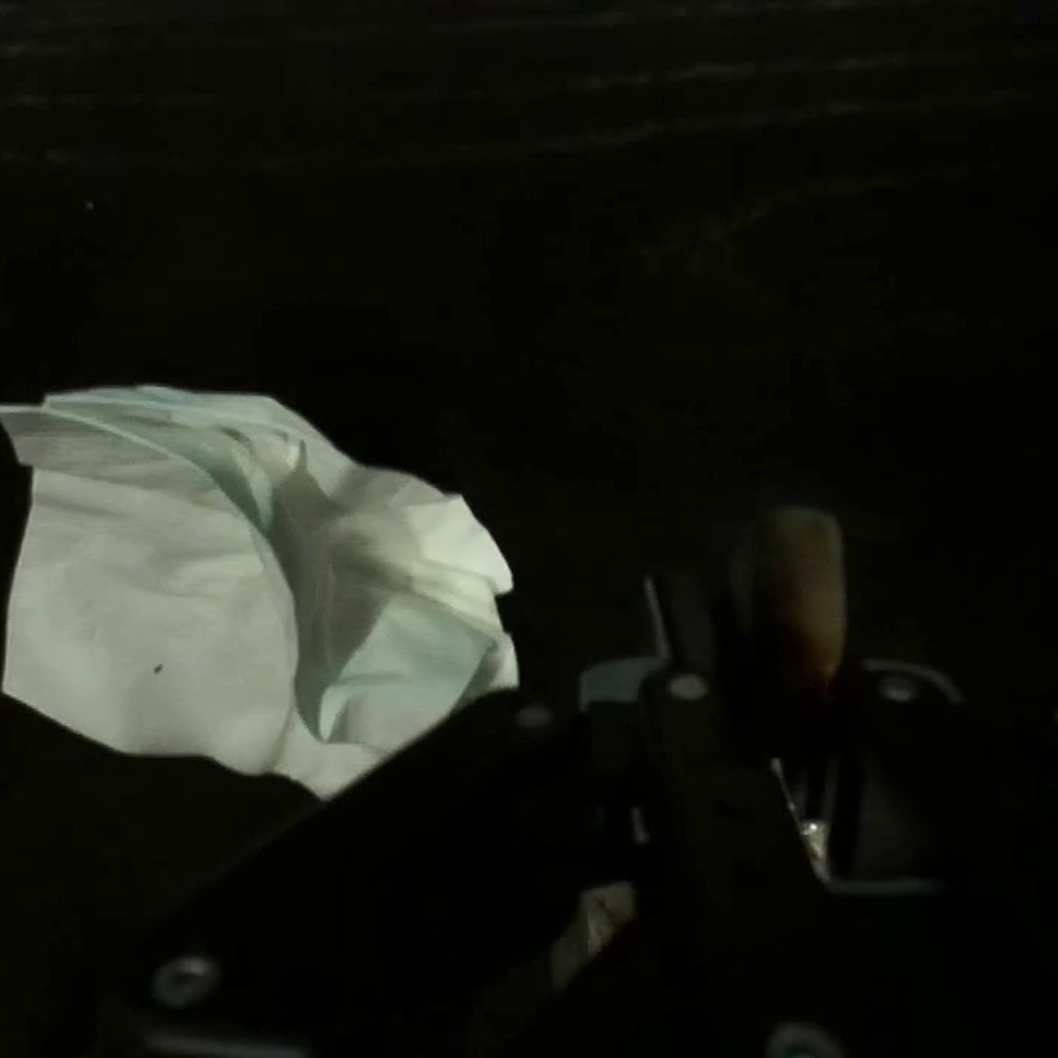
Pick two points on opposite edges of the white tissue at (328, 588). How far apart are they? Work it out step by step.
Actual span: about 14.4 cm
Edges: (11, 597), (511, 584)
Span in pixels = sqrt((511 - 11)^2 + (597 - 584)^2) = 500 px
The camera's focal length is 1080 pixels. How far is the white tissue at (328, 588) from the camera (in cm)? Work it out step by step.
Depth = focal length * actual span / span in pixels = 1080 * 14.4 / 500 = 31.1 cm
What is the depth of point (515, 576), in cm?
33.2
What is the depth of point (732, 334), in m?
0.305
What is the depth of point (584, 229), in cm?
28.5
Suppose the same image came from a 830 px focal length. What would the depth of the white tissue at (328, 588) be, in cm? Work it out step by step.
Depth = focal length * actual span / span in pixels = 830 * 14.4 / 500 = 23.9 cm
